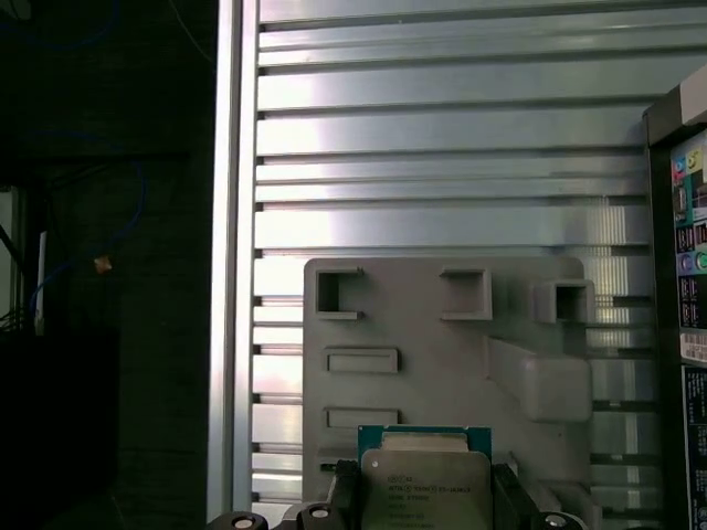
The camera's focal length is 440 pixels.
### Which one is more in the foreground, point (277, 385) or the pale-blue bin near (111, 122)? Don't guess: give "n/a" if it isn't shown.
n/a

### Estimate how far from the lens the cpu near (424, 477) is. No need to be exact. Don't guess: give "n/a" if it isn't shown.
15 centimeters

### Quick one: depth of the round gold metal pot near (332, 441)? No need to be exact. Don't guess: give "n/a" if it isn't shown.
n/a

